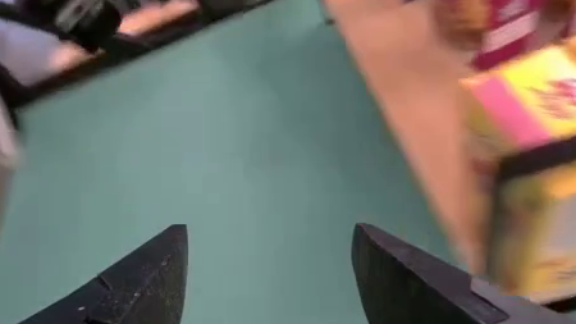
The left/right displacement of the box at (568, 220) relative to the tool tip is 136 millimeters right.
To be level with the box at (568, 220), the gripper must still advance 70 millimeters.
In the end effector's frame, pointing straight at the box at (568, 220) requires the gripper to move down.
